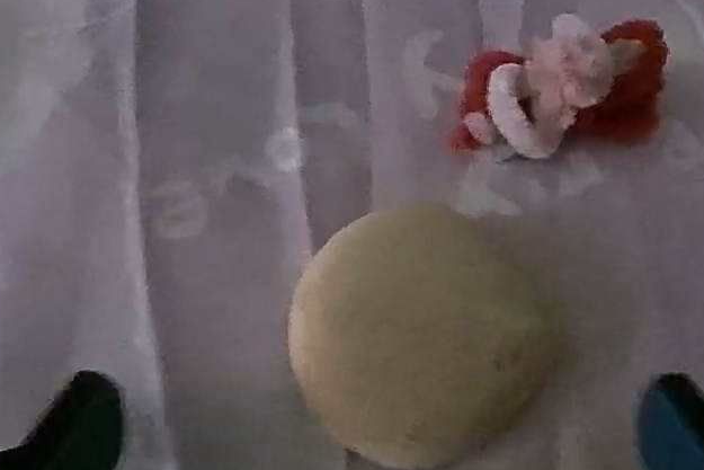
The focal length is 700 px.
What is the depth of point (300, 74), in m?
0.17
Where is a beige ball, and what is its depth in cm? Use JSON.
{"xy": [425, 339], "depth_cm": 12.1}
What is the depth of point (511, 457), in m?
0.13
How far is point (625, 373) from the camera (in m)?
0.14
